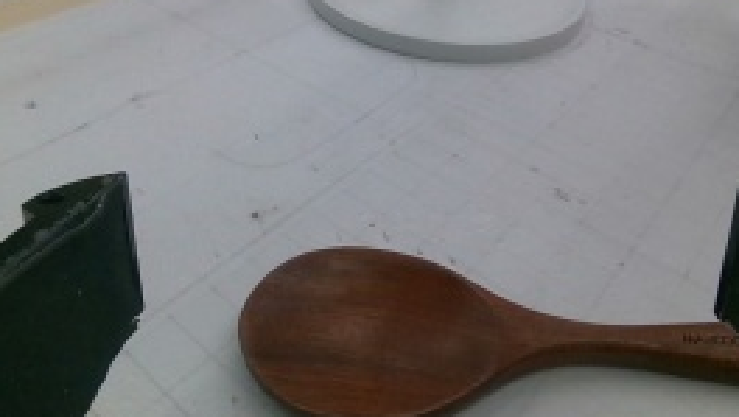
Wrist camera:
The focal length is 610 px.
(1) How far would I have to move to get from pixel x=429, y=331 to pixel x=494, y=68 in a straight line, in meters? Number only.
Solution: 0.214
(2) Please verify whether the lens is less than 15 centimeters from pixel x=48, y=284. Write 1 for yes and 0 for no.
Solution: 1
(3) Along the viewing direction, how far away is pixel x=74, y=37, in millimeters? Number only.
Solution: 380
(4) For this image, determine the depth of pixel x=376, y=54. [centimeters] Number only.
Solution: 38.4
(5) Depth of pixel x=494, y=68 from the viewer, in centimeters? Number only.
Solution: 38.0
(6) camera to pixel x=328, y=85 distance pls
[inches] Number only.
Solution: 14.0
